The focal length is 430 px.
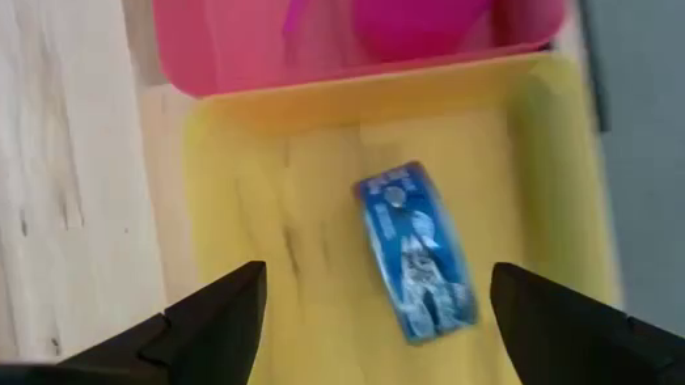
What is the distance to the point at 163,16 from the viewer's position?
9.36 inches

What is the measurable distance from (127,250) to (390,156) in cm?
17.5

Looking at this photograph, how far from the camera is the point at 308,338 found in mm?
261

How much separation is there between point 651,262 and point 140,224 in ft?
3.656

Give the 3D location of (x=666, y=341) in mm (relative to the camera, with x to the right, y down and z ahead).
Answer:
(50, 23, 64)

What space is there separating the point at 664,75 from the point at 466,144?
1.010 metres

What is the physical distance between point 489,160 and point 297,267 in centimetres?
13.6

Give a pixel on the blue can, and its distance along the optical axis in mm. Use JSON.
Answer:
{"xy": [418, 253], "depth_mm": 217}

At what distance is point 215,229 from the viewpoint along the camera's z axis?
0.812ft

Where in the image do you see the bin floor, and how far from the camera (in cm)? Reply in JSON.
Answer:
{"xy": [300, 242], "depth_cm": 26.3}

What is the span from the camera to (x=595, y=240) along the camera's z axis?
204mm

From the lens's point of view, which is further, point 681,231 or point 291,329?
point 681,231

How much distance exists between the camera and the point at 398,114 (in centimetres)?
25.1

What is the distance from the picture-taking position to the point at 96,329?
0.858 ft

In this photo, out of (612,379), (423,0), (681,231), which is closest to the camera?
(612,379)

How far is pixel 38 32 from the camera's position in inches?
10.62

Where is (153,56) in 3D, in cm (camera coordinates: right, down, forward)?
(-11.9, -8.6, 26.9)

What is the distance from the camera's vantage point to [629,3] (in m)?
0.983

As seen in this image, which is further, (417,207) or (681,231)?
(681,231)
